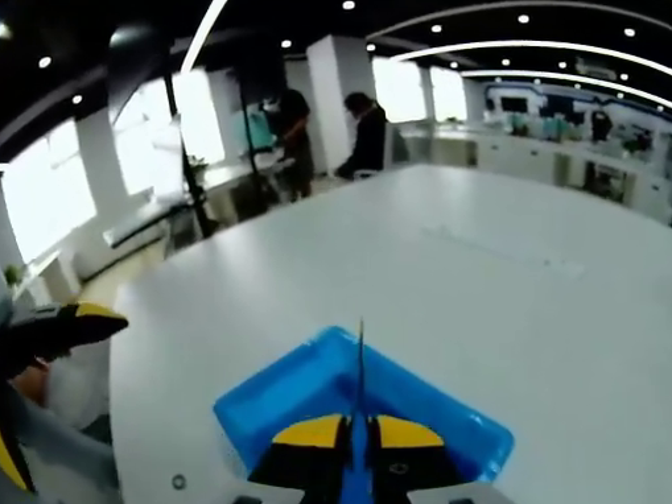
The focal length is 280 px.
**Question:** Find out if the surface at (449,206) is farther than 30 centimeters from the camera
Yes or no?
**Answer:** yes

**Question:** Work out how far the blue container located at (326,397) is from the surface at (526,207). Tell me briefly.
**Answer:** Straight line: 61.3 centimeters.

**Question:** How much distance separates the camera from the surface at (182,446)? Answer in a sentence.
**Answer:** That's 18.2 centimeters.

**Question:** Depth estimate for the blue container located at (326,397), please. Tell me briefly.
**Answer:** 21.9 centimeters or so.

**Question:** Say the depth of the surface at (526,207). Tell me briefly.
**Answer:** Roughly 54.9 centimeters.

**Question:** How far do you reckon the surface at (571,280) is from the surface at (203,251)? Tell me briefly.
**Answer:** Straight line: 72.3 centimeters.

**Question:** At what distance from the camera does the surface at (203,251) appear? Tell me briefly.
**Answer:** Approximately 61.5 centimeters.

